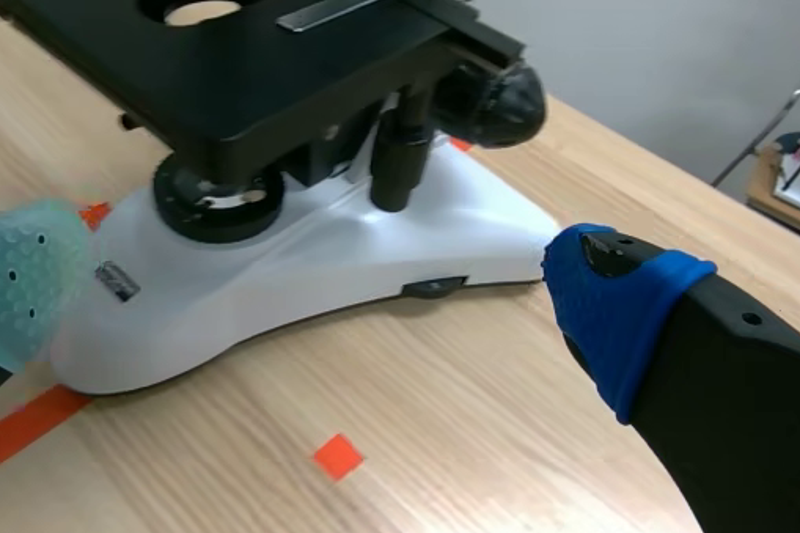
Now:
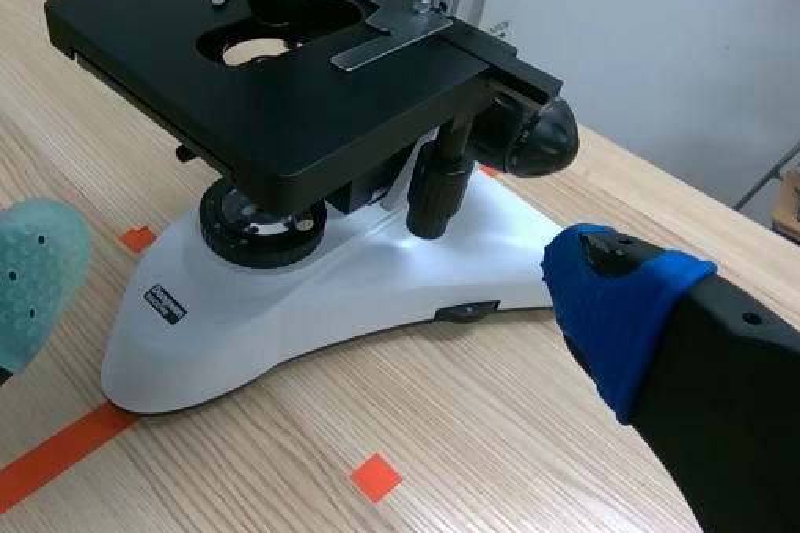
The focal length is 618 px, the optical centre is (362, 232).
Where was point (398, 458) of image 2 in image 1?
[361, 437]
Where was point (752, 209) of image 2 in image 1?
[728, 186]
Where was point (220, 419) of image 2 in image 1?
[178, 399]
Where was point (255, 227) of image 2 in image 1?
[209, 200]
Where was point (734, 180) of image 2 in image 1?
[712, 157]
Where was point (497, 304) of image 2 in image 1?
[464, 279]
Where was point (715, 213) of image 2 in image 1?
[692, 189]
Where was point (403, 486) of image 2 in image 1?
[366, 465]
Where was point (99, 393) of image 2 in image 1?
[51, 375]
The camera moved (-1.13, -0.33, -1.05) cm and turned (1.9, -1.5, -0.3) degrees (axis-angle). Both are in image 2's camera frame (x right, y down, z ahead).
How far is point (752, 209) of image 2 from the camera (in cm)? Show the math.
In image 1: (728, 186)
Lens distortion: small
Without the rotation = (728, 186) rotated by (-1.9, 1.5, 0.3) degrees = (750, 208)
Disparity in x = 750 - 752 = -2 px, too small to triangulate
Depth ~ 134.3 cm
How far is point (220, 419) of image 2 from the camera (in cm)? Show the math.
In image 1: (178, 399)
Lens distortion: small
Without the rotation = (178, 399) rotated by (-1.9, 1.5, 0.3) degrees = (193, 419)
Disparity in x = 193 - 220 = -27 px
Pixels from centre = 193 - 362 = -169 px
Depth = (focal length * move right - pixels from centre * move ahead) / disparity = (618 * (-1.13) - (-169) * (-1.05)) / (-27) = (-698.34 - 177.45) / (-27) = -875.79 / (-27) = 32.4 cm
